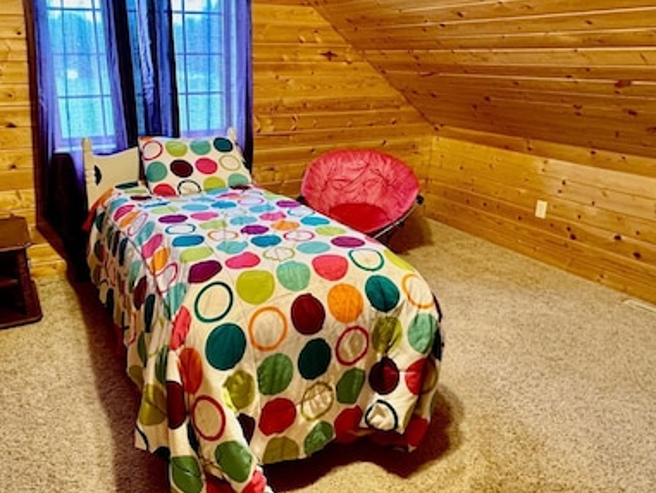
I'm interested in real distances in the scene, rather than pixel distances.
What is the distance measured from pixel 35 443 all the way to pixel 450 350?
69.7 inches

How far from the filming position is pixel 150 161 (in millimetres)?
2873

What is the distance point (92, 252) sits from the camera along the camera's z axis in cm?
271

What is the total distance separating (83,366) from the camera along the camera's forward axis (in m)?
2.31

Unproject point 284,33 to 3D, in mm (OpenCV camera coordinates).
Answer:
(-290, -1365, 3556)

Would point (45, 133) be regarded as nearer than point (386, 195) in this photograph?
Yes

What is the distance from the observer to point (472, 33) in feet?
9.55

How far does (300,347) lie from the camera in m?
1.73

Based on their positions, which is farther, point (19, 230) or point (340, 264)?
point (19, 230)

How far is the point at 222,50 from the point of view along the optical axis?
3.31 metres

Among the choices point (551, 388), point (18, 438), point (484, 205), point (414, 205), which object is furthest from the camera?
point (484, 205)

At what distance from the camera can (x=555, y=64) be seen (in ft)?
9.24

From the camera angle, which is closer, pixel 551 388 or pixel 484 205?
pixel 551 388

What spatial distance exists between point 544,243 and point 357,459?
93.3 inches

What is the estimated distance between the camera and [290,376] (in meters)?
1.73

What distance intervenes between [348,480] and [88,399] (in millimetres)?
1054

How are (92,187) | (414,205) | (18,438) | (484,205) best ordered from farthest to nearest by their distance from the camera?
(484,205) > (414,205) > (92,187) > (18,438)

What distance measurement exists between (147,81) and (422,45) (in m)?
1.61

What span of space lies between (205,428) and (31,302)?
156 cm

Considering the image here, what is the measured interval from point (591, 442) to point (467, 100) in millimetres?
2326

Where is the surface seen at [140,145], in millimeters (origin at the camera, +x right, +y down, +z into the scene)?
(-1039, -556, 2954)

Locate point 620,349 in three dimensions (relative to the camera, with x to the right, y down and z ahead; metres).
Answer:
(1.32, 0.47, 2.75)

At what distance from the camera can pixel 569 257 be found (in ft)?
12.0
